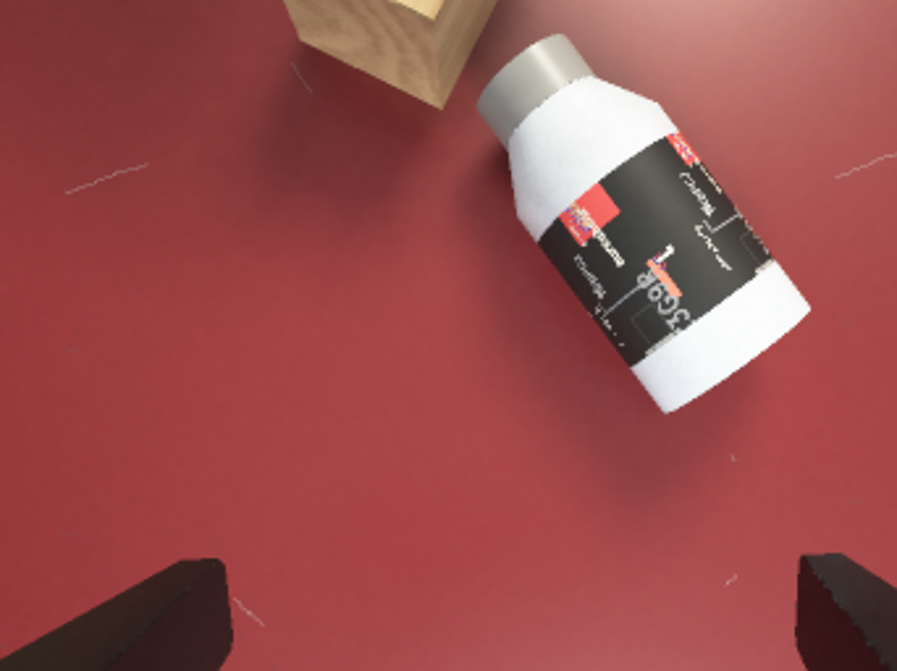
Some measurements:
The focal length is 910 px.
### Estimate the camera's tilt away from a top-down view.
8°

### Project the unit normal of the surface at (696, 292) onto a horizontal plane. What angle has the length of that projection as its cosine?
79°

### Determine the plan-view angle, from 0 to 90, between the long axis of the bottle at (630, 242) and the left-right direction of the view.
54°

